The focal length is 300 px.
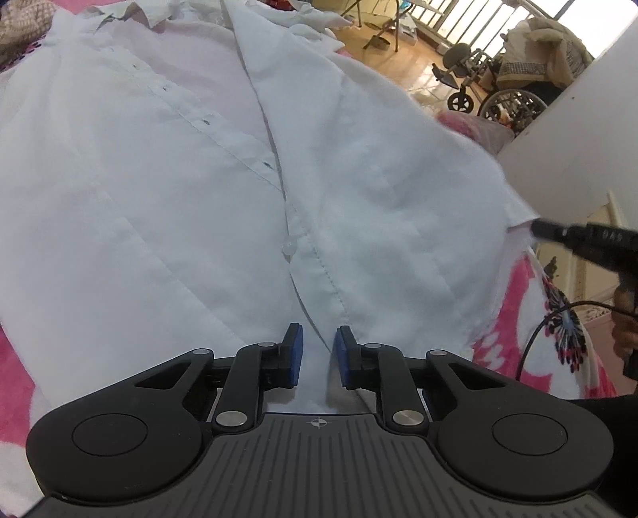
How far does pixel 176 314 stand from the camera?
0.130 meters

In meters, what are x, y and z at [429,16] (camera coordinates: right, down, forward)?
(0.944, -2.187, 1.839)

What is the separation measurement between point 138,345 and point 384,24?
256.0 cm

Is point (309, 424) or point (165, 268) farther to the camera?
point (165, 268)

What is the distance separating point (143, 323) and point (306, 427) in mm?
102

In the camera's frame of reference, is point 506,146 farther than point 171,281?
Yes

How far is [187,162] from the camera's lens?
0.544 feet

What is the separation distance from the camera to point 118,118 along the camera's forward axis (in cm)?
15.8

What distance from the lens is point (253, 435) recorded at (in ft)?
0.184

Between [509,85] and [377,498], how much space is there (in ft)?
5.055

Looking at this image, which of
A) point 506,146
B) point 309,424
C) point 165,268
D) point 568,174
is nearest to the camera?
point 309,424

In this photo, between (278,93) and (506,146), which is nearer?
(278,93)

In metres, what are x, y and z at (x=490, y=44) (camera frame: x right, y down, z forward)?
(1.369, -1.785, 1.645)

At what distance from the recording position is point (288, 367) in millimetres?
93

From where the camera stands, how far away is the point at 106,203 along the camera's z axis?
0.135 metres

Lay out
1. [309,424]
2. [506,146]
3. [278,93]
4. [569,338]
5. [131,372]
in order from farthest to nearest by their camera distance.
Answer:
[506,146]
[569,338]
[278,93]
[131,372]
[309,424]

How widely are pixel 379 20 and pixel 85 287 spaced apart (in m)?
2.535

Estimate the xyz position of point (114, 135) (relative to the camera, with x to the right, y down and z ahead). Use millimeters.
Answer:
(-143, -87, 152)

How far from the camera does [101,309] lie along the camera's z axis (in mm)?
114

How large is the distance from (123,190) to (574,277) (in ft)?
2.878

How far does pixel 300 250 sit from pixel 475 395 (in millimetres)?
126

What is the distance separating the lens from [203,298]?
0.140m

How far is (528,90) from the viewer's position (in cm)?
94.4
